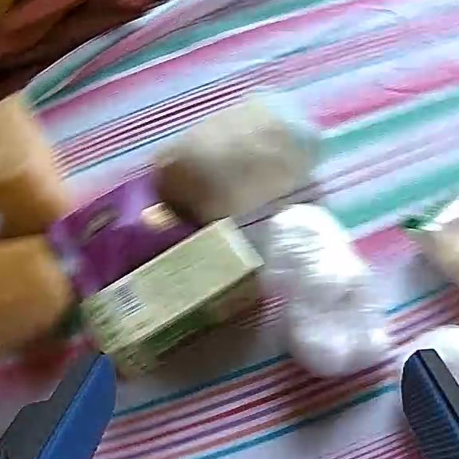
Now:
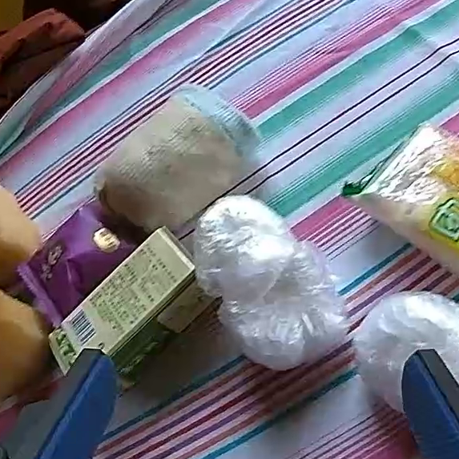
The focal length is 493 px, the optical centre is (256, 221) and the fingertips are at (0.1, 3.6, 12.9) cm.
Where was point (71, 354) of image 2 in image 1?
[108, 326]
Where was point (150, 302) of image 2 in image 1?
[206, 288]
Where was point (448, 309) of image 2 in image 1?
out of view
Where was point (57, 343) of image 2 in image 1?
[90, 310]
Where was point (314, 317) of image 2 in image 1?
[365, 332]
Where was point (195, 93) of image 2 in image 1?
[274, 97]
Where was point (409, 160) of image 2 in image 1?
out of view
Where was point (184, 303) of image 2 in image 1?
[236, 297]
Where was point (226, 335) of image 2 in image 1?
[267, 334]
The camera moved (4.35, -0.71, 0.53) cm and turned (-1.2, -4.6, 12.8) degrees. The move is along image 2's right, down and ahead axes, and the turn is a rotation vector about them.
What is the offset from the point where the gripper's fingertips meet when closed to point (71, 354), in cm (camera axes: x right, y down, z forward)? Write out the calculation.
Same point in image 1: (108, 326)
Lens distortion: too large to triangulate
Depth ~ 18.8 cm
Right of the camera ~ -7.6 cm
Down from the camera ~ 5.5 cm
From the fingertips = (right, down, depth) - fingertips = (-7.6, 5.5, 18.8) - (0.1, 3.6, 12.9) = (-7.7, 1.9, 5.9) cm
Between the fingers? no
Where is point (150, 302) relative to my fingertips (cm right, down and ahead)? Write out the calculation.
Same point in image 1: (206, 288)
Lens distortion: small
Without the rotation = (206, 288) rotated by (1.2, 4.6, -12.8) degrees = (260, 282)
Disparity in x = 260 - 150 = 110 px
Pixels from centre = 260 - 256 = 4 px
Depth = (focal length * move right - pixels from centre * move ahead) / disparity = (493 * 4.35 - 4 * 0.53) / 110 = (2144.55 - 2.12) / 110 = 2142.43 / 110 = 19.5 cm
Right of the camera = (x - centre x) * depth / focal length = (150 - 256) * 19.5 / 493 = -4.2 cm
Down from the camera = (y - centre y) * depth / focal length = (302 - 221) * 19.5 / 493 = 3.2 cm
From the fingertips = (right, down, depth) - fingertips = (-4.2, 3.2, 19.5) - (0.1, 3.6, 12.9) = (-4.3, -0.4, 6.6) cm
Between the fingers? no
